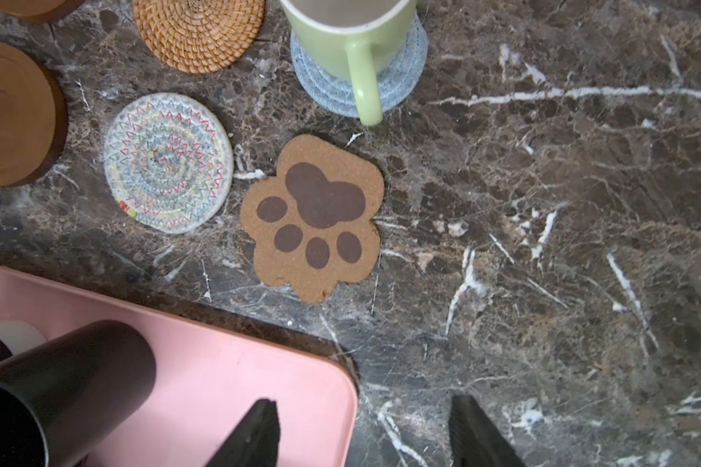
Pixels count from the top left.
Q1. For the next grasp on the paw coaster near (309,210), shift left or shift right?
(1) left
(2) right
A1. (1) left

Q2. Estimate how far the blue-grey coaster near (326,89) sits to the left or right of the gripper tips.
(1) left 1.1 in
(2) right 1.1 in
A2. (1) left 1.1 in

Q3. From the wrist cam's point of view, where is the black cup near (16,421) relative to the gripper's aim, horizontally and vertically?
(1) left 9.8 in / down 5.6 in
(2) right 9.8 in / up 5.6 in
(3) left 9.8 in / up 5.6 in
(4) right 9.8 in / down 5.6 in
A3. (1) left 9.8 in / down 5.6 in

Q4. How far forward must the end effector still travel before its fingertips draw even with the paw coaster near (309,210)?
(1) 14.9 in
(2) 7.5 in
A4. (2) 7.5 in

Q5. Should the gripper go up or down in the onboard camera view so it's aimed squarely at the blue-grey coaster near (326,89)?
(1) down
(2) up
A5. (2) up

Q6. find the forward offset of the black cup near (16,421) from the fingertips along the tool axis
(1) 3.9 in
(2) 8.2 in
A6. (1) 3.9 in

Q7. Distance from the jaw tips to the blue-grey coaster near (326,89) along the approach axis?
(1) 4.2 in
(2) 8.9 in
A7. (2) 8.9 in

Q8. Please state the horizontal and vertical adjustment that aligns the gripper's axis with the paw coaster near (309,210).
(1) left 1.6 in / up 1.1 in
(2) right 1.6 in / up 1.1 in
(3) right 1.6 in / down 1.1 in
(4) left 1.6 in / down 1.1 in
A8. (4) left 1.6 in / down 1.1 in

